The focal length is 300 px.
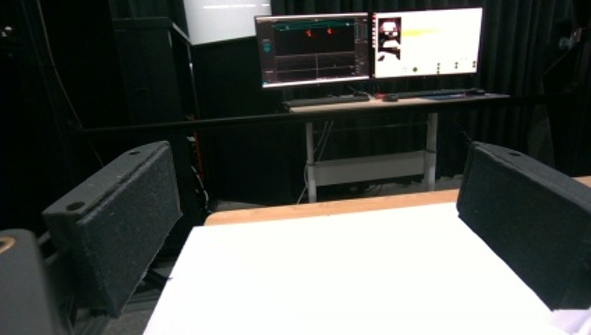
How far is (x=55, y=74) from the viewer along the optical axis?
1081 millimetres

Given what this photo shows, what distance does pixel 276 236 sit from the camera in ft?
1.343

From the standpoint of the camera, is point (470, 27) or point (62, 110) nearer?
point (62, 110)

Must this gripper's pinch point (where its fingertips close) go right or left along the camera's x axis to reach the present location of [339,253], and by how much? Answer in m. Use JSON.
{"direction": "right", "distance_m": 0.043}

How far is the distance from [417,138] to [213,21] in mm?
1754

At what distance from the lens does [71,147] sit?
3.707 feet

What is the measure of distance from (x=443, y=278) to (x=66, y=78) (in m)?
1.382

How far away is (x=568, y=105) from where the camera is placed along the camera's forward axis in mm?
1287

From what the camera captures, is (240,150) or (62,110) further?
(240,150)

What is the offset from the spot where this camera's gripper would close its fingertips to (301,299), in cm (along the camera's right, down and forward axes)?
(-0.3, 11.9, 17.4)

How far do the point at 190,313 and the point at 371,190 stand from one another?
2118 mm

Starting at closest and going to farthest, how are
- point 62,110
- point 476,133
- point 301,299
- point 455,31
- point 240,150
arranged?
point 301,299
point 62,110
point 455,31
point 240,150
point 476,133

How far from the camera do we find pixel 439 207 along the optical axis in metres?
0.471

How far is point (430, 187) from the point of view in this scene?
2.006 metres

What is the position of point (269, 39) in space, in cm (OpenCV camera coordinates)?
(-13.1, -68.3, 162.0)

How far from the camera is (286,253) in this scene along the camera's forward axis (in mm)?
366

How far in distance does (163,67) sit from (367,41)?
3.625 feet

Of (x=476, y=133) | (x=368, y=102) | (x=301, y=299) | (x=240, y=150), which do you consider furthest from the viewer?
(x=476, y=133)

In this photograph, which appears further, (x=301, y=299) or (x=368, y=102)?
(x=368, y=102)

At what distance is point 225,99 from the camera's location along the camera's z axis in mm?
2047

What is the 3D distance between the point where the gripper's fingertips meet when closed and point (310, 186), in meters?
1.777

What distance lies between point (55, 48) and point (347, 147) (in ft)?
5.951

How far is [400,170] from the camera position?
6.705 feet

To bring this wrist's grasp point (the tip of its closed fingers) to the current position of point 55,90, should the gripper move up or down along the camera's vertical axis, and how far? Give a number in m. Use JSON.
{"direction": "up", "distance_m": 0.283}

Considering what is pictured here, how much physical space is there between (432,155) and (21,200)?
80.77 inches

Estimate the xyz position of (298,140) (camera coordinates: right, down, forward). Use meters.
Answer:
(0.034, -0.187, 2.139)

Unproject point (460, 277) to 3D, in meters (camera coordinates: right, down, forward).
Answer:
(0.169, 0.112, 0.304)
